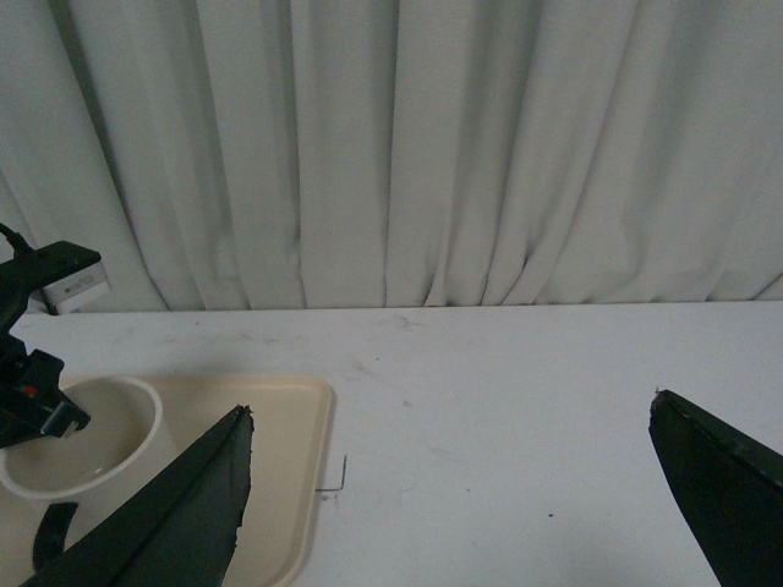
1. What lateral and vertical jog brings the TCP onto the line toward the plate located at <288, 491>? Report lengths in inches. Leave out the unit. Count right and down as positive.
[-3.7, 10.4]
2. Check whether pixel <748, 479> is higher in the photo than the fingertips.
no
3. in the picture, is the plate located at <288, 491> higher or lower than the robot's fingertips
lower
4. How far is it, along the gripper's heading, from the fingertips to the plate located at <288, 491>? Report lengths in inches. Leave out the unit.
7.4
